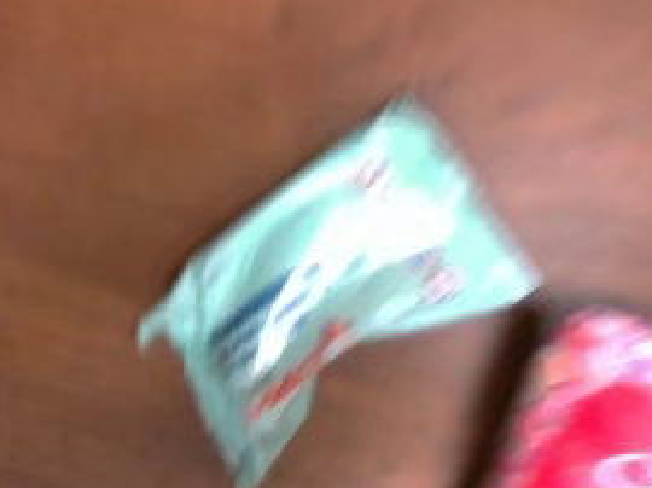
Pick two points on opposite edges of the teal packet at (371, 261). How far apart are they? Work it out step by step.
Physical span ≈ 11.8 cm
Endpoints: (194, 387), (474, 189)
Apparent span = √((474 - 194)² + (387 - 189)²) = 343 px
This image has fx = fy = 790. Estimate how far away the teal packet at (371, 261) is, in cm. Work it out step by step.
Depth = focal length × physical span / apparent span = 790 × 11.8 / 343 = 27.2 cm
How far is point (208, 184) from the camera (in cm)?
28.7
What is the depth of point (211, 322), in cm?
26.2
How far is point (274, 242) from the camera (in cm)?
26.2
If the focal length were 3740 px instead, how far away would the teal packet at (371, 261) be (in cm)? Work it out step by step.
Depth = focal length × physical span / apparent span = 3740 × 11.8 / 343 = 128.7 cm
